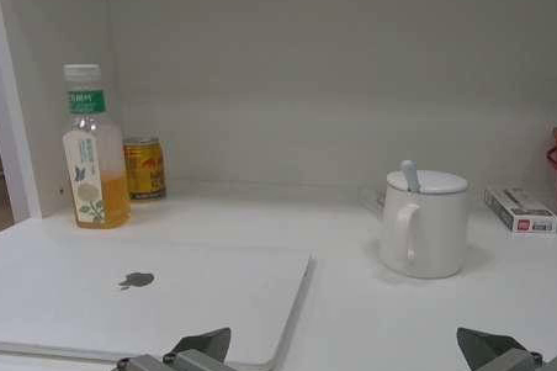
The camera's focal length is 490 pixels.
Input: Could you tell me the width of the juice bottle in cm? No need to be exact. Leave out the unit.
Output: 7
Input: distance from camera to the small box at column 516, row 207 in cm? No need to be exact. Leave out the unit.
Output: 66
Input: Looking at the picture, what's the actual width of the white mug in cm? No need to be exact. Leave out the unit.
Output: 8
Input: In the real world, how long is the juice bottle in cm? No need to be exact. Leave out the unit.
Output: 20
Input: Which is further into the scene, the juice bottle or the white mug?
Output: juice bottle
